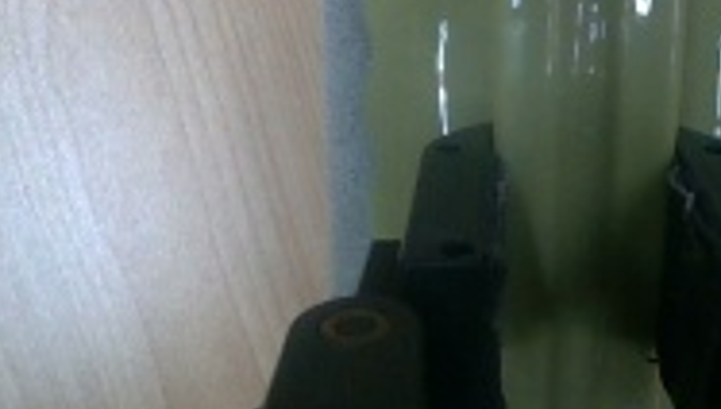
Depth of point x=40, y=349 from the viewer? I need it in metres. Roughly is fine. 0.19 m
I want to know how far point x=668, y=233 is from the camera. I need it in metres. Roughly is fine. 0.09 m
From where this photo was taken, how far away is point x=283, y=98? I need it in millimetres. 183 mm
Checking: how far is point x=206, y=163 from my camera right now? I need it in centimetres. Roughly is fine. 18 cm
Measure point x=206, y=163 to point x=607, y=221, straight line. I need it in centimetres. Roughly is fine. 11 cm
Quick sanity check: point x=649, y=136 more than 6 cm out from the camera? yes
